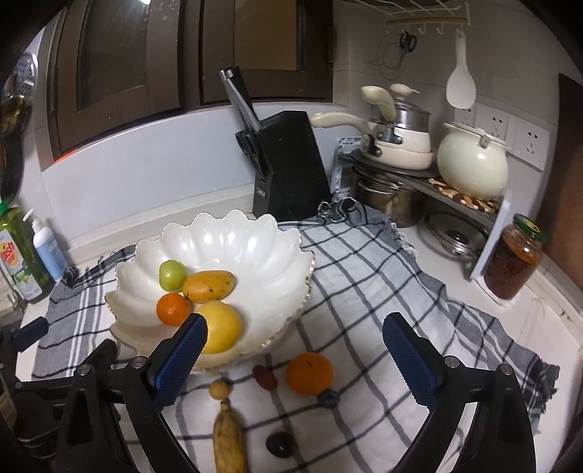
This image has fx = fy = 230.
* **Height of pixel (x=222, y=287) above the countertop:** 3 centimeters.
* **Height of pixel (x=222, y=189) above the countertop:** 6 centimeters.
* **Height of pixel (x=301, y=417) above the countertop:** 0 centimeters.
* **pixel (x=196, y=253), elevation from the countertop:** 2 centimeters.
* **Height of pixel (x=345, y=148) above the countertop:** 14 centimeters.
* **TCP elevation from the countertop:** 14 centimeters.
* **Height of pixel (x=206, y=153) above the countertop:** 15 centimeters.
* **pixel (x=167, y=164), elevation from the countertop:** 15 centimeters.
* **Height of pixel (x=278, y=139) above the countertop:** 18 centimeters.
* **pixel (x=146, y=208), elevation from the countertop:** 6 centimeters.
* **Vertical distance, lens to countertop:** 24 centimeters.
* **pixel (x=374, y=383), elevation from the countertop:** 0 centimeters.
